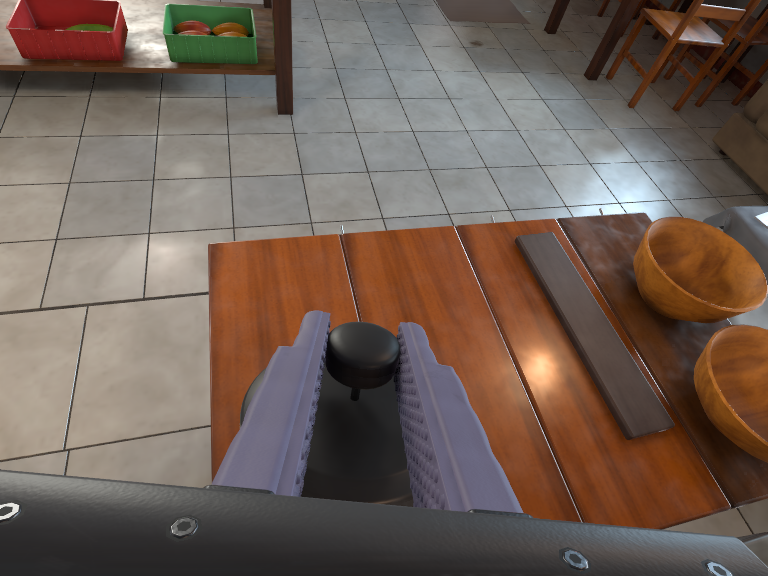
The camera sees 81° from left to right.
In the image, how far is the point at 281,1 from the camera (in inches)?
76.20

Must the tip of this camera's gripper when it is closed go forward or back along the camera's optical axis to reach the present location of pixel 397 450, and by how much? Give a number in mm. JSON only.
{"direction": "back", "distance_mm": 26}

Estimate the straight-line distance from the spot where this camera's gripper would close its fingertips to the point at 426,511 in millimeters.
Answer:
134

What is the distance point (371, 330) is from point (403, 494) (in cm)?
6.5

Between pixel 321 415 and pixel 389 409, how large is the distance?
0.031 metres

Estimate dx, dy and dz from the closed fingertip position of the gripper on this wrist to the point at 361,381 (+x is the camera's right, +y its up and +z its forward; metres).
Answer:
(0.001, -0.012, -0.029)

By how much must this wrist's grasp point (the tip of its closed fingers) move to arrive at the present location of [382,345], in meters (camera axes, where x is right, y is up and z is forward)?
(0.010, 0.001, -0.024)

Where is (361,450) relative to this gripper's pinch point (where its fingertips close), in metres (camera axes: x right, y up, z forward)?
(0.001, -0.040, -0.029)

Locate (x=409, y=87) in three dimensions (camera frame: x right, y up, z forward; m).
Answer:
(0.155, 1.219, 2.720)

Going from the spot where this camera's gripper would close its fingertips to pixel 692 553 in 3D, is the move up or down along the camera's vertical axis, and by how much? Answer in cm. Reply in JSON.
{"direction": "down", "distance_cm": 1.9}

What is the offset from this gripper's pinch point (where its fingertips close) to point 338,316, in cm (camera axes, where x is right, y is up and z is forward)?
(-5.5, -1.7, 43.9)

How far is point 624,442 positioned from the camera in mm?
595

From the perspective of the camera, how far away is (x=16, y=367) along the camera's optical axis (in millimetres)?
1399

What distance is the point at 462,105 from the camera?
8.819ft

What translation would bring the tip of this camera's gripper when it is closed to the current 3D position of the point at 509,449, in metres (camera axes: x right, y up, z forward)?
(0.169, -0.180, 0.360)

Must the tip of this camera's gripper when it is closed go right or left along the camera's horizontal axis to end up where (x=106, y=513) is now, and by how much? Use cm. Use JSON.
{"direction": "left", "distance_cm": 3.0}

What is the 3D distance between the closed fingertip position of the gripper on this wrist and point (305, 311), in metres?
0.448

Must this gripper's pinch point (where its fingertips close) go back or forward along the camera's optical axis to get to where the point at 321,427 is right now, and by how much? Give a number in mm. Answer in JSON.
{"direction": "back", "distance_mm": 22}

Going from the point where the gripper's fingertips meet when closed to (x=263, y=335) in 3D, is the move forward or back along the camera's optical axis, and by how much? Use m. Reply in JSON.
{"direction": "forward", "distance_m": 0.403}
